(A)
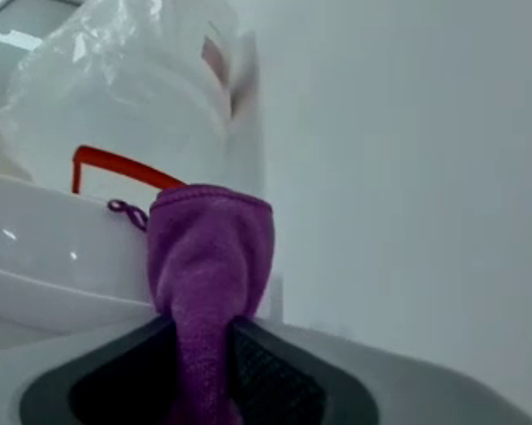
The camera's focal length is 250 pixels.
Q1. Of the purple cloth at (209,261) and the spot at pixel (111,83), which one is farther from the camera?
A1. spot at pixel (111,83)

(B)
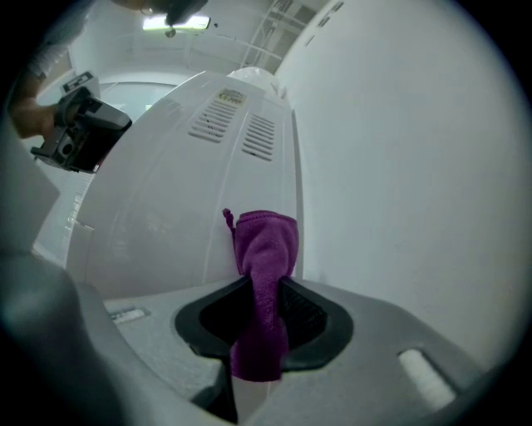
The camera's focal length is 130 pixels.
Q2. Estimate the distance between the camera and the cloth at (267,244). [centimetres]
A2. 10.7

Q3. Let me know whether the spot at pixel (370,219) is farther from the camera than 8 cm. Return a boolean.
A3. True

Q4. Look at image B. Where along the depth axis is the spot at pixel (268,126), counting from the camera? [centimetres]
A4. 22.1

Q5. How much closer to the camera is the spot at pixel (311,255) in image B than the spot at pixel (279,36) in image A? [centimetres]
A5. 13.6

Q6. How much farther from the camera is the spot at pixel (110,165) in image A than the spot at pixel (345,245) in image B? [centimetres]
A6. 6.0

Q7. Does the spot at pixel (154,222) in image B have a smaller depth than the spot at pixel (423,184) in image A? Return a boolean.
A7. True

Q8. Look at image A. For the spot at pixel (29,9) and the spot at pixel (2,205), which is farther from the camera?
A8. spot at pixel (29,9)

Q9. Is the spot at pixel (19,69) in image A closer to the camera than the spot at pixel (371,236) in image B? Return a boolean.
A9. False

